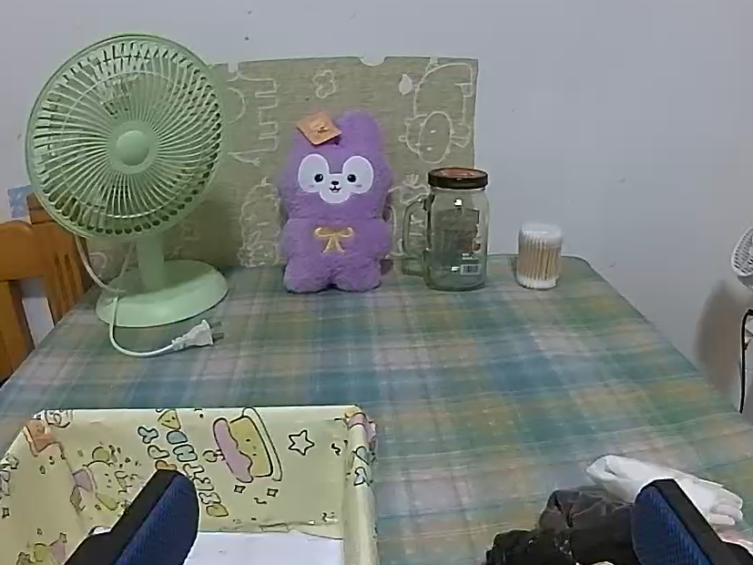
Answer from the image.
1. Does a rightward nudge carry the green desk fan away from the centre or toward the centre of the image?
toward the centre
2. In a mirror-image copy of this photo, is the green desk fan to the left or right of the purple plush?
right
